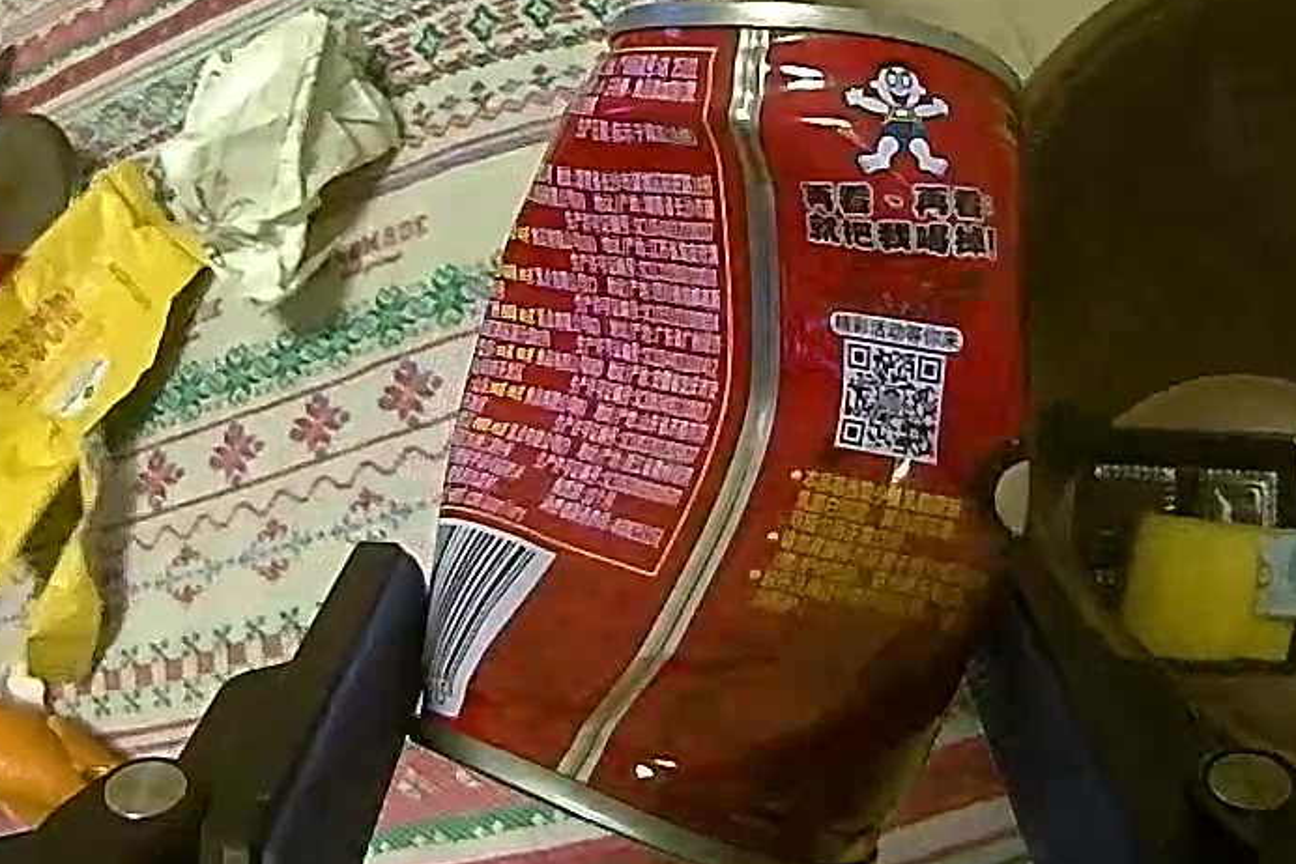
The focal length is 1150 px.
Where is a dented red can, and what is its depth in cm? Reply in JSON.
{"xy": [739, 416], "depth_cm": 9.8}
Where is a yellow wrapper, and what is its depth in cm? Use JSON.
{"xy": [57, 360], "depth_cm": 30.0}
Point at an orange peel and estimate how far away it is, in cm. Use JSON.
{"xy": [0, 752], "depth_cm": 23.8}
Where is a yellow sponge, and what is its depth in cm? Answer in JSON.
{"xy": [1197, 584], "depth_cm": 46.5}
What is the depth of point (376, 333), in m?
0.295
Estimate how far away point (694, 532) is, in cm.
9.6
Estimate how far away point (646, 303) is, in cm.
10.6
